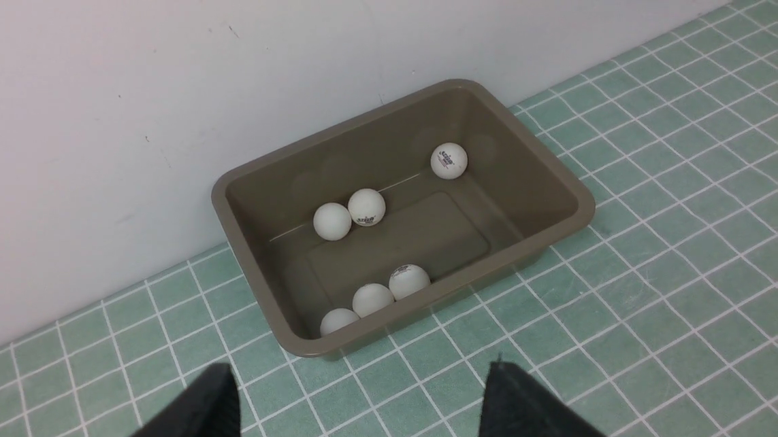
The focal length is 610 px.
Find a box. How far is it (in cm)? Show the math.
Position in the image: (519, 177)
Edge pixels: (247, 280), (539, 140)
Span in pixels = √((539 - 247)² + (280 - 140)²) = 324 px
Real span ≈ 30.9 cm
Distance = focal length × real span / span in pixels = 610 × 30.9 / 324 = 58.2 cm
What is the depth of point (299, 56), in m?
0.559
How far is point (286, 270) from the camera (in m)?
0.646
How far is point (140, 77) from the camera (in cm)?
49.9
